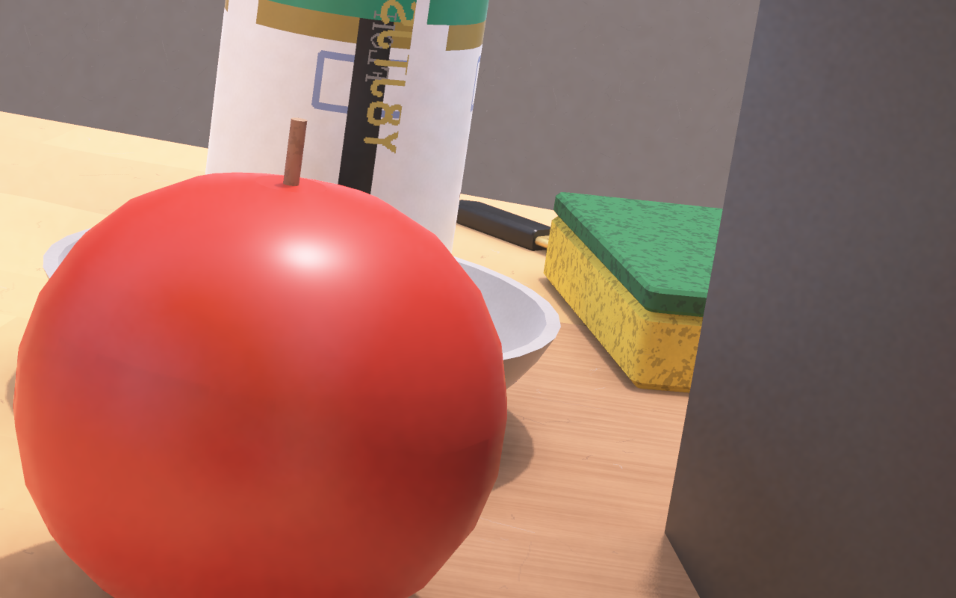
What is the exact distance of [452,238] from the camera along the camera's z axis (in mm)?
562

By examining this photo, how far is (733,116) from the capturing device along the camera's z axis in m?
2.912

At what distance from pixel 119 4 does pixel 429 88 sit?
2.250 metres

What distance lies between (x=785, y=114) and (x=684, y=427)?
7.2 centimetres

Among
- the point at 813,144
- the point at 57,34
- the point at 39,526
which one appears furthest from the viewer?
the point at 57,34

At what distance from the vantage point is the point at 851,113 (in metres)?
0.323

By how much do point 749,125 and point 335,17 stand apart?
0.168 metres

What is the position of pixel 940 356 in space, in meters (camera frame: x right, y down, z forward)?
(0.061, 0.008, 0.276)

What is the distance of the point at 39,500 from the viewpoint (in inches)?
12.46

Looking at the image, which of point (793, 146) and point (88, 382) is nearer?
point (88, 382)

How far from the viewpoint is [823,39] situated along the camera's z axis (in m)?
0.341

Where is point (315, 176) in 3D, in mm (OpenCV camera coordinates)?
(-41, -31, 529)

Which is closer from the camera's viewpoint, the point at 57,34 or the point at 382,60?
the point at 382,60

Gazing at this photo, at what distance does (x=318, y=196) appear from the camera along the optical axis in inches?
12.60

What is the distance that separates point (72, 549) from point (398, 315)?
0.062 m

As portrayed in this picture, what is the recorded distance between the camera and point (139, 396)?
298mm

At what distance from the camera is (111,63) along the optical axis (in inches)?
107.48

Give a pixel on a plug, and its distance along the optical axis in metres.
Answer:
[503,225], 0.625 metres
